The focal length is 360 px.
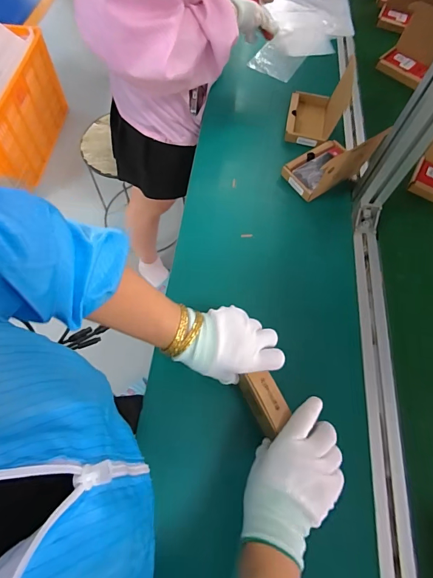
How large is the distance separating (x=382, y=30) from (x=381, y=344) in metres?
0.903

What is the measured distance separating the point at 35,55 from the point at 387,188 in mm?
1592

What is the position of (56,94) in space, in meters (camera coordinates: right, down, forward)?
(-0.816, -0.995, 1.656)

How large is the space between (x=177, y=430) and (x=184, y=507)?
8.7 cm

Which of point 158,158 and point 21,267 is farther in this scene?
point 158,158

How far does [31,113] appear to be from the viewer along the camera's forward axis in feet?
4.714

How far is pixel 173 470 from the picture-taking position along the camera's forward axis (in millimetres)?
495

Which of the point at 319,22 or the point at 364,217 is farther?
the point at 319,22

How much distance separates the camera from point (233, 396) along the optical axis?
0.530m

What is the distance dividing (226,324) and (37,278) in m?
0.235

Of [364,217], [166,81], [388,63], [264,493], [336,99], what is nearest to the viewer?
[264,493]

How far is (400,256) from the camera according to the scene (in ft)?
2.416

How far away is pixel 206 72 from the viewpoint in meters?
0.603

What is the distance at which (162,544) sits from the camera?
1.485 feet

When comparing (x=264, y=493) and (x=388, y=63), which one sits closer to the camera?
(x=264, y=493)

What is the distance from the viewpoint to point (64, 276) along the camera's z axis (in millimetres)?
327

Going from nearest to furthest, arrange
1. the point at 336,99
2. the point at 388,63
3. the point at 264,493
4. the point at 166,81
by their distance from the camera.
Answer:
the point at 264,493 → the point at 166,81 → the point at 336,99 → the point at 388,63

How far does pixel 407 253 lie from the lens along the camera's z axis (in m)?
0.738

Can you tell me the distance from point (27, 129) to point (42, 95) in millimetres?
226

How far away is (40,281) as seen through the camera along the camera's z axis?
288mm

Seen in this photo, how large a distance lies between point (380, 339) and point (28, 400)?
0.531 m

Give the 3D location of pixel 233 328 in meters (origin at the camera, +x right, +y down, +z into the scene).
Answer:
(0.020, 0.042, 0.452)

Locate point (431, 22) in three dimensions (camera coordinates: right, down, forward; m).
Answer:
(0.517, -0.641, 0.766)
